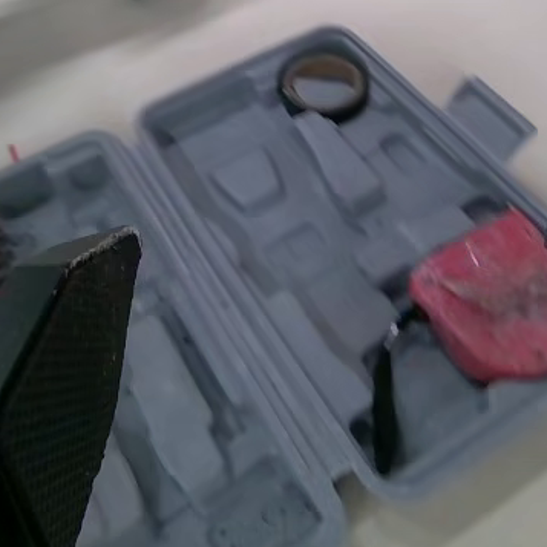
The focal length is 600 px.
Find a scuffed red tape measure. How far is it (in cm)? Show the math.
Pixel: (488, 291)
Opposite edges: (462, 240), (536, 378)
Span in the image = √((536 − 462)² + (378 − 240)²) = 157 px
Physical span ≈ 5.7 cm
Depth = focal length × physical span ÷ span in the image = 600 × 5.7 ÷ 157 = 21.8 cm
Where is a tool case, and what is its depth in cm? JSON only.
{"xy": [284, 224], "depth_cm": 25.4}
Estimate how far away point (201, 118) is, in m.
0.291
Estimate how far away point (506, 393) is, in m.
0.199
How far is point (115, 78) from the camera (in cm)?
32.2
